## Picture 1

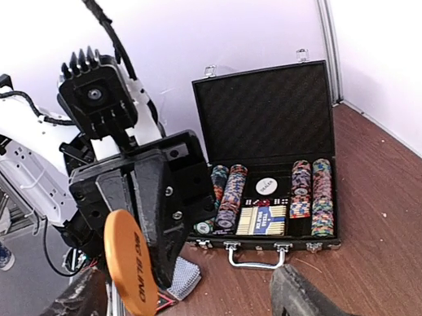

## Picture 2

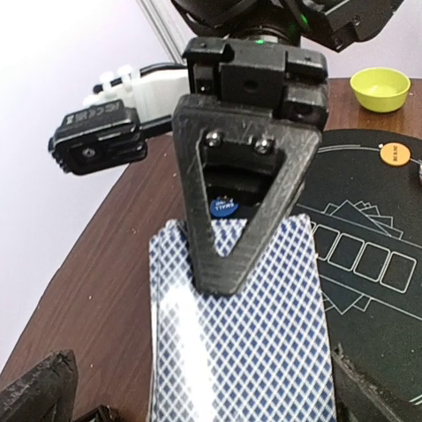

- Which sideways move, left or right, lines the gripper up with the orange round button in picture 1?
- left
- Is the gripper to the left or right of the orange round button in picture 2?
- left
